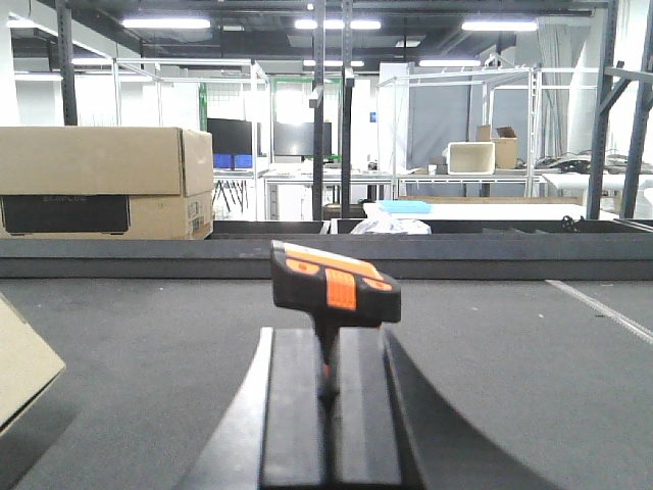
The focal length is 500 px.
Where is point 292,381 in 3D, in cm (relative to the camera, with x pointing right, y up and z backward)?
(-0.6, -2.9, -9.7)

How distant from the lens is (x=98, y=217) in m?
1.018

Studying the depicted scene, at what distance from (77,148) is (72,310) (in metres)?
0.349

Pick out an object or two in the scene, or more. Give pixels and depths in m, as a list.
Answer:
- scanner gun (336, 284): 0.345 m
- dark panel (66, 214): 1.015 m

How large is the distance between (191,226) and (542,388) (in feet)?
2.518

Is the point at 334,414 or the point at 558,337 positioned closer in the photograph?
the point at 334,414

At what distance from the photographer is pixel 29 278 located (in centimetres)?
101.6

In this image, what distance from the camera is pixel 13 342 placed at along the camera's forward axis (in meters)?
0.431

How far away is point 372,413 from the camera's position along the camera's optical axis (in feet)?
0.292

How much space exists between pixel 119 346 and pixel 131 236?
40.6cm

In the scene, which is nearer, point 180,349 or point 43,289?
point 180,349

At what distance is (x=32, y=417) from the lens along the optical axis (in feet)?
1.633

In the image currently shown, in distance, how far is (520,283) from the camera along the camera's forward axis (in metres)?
0.946

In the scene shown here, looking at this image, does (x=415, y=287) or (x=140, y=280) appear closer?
(x=415, y=287)

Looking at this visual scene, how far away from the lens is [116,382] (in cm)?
57.1

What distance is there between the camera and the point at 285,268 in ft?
1.112

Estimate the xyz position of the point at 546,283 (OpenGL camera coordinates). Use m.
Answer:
(0.413, -0.098, -0.944)
